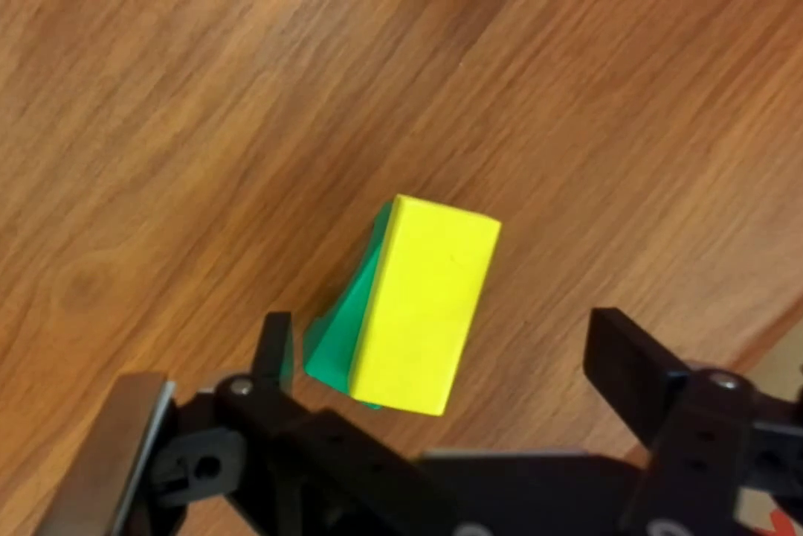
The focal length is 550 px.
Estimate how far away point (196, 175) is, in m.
0.19
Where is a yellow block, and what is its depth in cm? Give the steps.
Pixel: (424, 304)
Endpoints: (395, 407), (449, 207)
Apparent span = √((449 − 395)² + (407 − 207)²) = 207 px
Real span ≈ 6.2 cm
Distance from the camera = focal length × real span / apparent span = 550 × 6.2 / 207 = 16.5 cm
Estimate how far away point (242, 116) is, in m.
0.18
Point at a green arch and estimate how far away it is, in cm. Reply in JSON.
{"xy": [343, 339], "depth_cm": 17.5}
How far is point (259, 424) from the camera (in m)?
0.10
